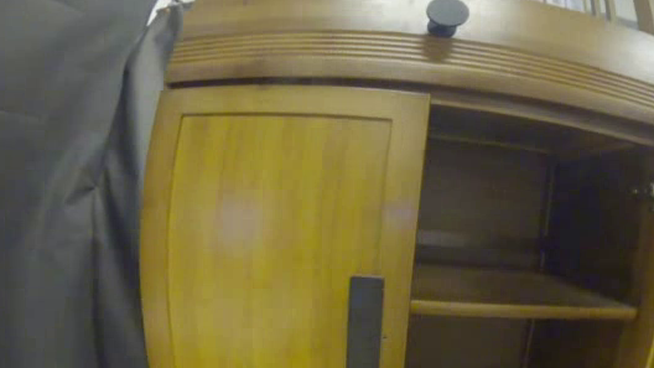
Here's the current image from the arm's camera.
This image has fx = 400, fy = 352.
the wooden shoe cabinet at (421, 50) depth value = 389 millimeters
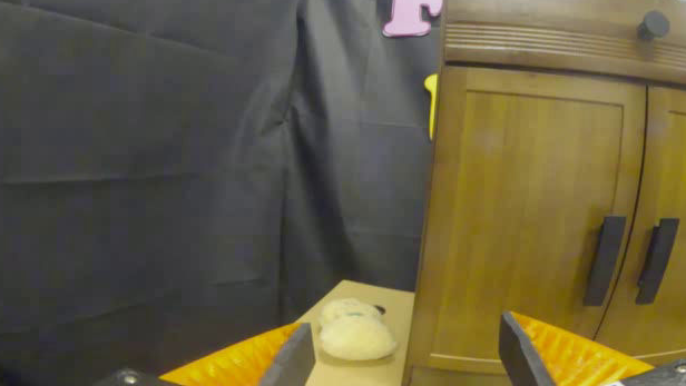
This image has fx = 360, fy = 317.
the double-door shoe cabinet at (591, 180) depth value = 307 millimeters
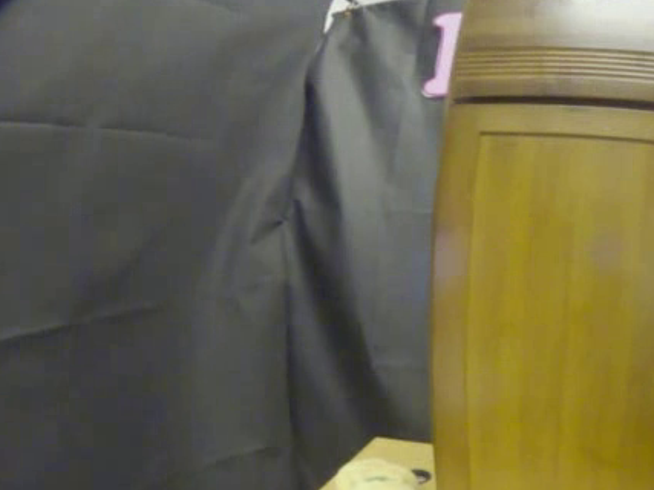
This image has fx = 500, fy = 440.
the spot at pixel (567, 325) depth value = 381 millimeters
